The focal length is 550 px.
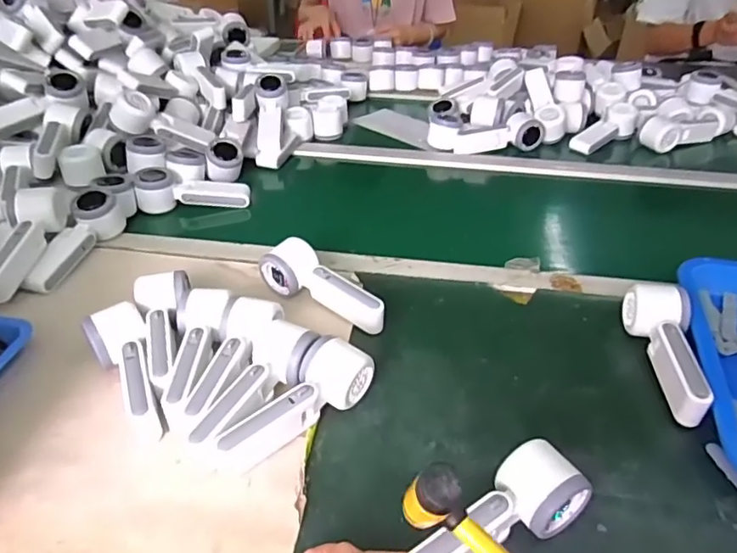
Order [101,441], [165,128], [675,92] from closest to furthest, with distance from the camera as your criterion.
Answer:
[101,441]
[165,128]
[675,92]

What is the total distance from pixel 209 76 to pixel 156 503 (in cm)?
80.8

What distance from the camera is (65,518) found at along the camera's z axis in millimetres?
452

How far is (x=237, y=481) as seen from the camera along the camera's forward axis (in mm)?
478

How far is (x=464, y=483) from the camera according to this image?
47.7 centimetres

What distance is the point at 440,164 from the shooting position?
105.5 centimetres

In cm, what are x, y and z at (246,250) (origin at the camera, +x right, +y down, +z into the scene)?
(-17.2, -3.6, 77.4)

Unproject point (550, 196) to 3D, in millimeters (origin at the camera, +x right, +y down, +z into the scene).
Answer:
(680, -299, 2052)

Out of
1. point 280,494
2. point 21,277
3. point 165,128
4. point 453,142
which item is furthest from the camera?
point 453,142

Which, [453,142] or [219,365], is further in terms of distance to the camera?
[453,142]

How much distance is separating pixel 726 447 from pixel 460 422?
228 millimetres

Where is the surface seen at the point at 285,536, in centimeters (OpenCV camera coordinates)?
(-6.6, 20.6, 43.6)

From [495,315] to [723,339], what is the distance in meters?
0.246

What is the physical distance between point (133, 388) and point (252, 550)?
0.186 m

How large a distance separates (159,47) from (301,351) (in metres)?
0.818

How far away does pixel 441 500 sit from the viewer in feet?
0.914

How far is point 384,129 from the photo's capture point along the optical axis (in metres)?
1.164

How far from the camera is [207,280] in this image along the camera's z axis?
0.687 m

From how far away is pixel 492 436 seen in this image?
515 millimetres

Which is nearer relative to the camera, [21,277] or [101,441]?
[101,441]

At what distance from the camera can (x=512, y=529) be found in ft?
1.425

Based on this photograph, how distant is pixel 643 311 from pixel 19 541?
0.624 metres
